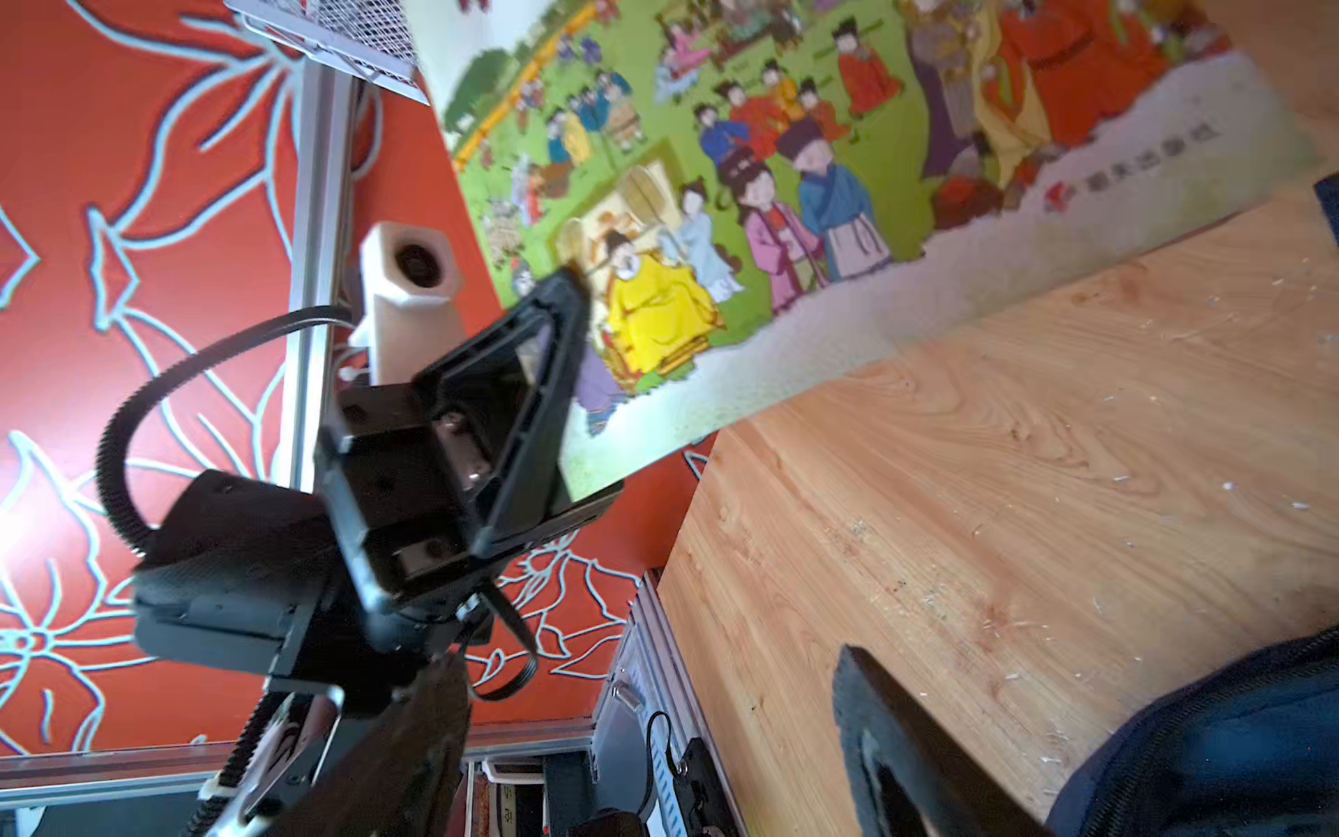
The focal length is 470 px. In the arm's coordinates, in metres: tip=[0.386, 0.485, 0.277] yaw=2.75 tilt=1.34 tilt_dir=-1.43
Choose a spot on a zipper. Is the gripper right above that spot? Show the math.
Zipper: at (1113, 812)
Going straight down, the gripper lands at: (1180, 678)
Gap right in the image ≈ -0.033 m
Gap up in the image ≈ -0.041 m
Image right, in the arm's axes = (cos(yaw), sin(yaw)) = (cos(2.75), sin(2.75)) = (-0.924, 0.382)
Image up, in the arm's axes = (-sin(yaw), cos(yaw)) = (-0.382, -0.924)
Move = gap right × image right + gap up × image up = -0.033 × (-0.924, 0.382) + (-0.041) × (-0.382, -0.924) = (0.046, 0.025) m
Goal = tip + move = (0.386, 0.485) + (0.046, 0.025) = (0.432, 0.510) m
Length of the move = √(0.046² + 0.025²) = 0.052 m
Lined up (within 0.02 m)? 0.052 ≥ 0.02, so no
